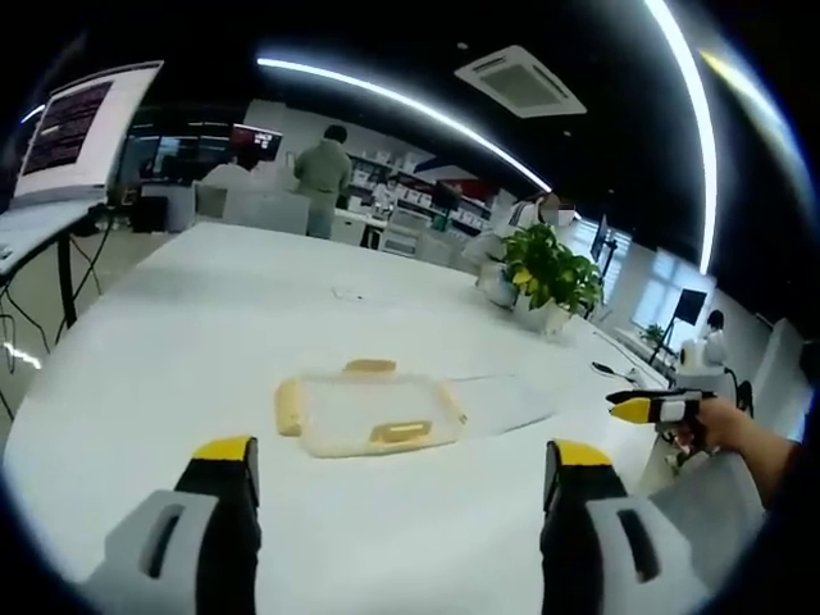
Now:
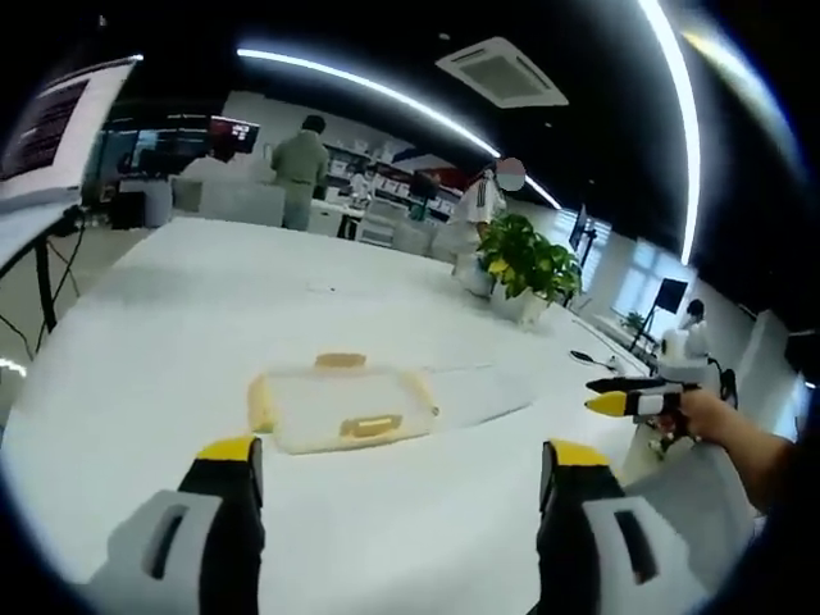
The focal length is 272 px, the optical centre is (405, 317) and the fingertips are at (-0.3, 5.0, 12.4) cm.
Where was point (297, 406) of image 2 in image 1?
[327, 410]
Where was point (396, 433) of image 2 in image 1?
[425, 440]
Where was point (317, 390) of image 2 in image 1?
[348, 395]
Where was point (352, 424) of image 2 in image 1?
[383, 430]
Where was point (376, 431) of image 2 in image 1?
[406, 436]
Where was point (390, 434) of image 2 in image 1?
[418, 441]
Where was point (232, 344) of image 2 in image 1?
[259, 347]
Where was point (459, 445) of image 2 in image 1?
[485, 453]
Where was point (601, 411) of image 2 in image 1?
[624, 418]
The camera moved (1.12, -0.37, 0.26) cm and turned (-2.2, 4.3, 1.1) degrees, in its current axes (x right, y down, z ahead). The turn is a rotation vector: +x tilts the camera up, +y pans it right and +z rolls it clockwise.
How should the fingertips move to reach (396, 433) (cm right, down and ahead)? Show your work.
In image 1: (425, 440)
Lens distortion: too large to triangulate
Estimated depth ~ 25.9 cm
Right of the camera ~ -0.9 cm
Down from the camera ~ 11.8 cm
Offset = (right, down, depth) - fingertips = (-0.9, 11.8, 25.9) - (-0.3, 5.0, 12.4) = (-0.6, 6.8, 13.5) cm
Would the fingertips close on that exact spot? no
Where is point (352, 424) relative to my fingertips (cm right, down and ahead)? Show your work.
In image 1: (383, 430)
Lens distortion: too large to triangulate
Estimated depth ~ 21.9 cm
Right of the camera ~ -4.6 cm
Down from the camera ~ 9.3 cm
Offset = (right, down, depth) - fingertips = (-4.6, 9.3, 21.9) - (-0.3, 5.0, 12.4) = (-4.3, 4.3, 9.5) cm
Would the fingertips close on that exact spot? no
